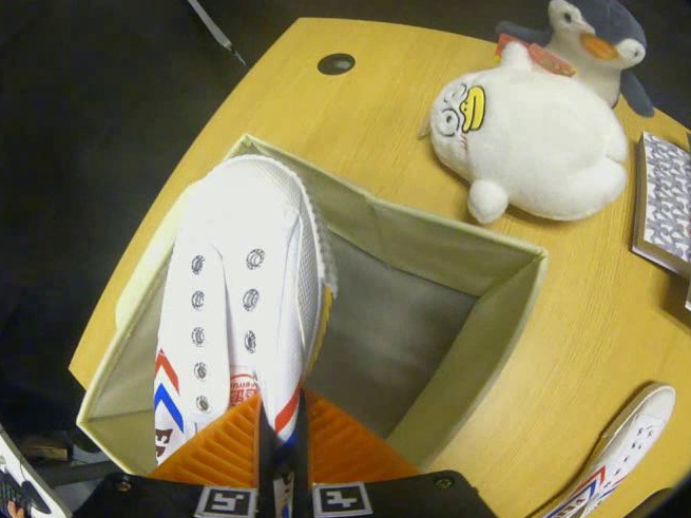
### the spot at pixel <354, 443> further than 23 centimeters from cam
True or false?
false

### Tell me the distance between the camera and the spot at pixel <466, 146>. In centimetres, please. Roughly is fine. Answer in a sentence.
The spot at pixel <466, 146> has a depth from the camera of 27 centimeters.

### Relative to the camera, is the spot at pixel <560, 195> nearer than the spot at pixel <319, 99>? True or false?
true

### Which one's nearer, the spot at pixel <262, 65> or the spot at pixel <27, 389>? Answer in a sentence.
Between the spot at pixel <262, 65> and the spot at pixel <27, 389>, the one closer to the camera is the spot at pixel <262, 65>.

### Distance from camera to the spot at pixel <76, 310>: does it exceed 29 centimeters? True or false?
true

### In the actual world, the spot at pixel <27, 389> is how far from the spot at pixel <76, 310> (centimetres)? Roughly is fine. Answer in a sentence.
Going straight from the spot at pixel <27, 389> to the spot at pixel <76, 310> covers 35 centimeters.

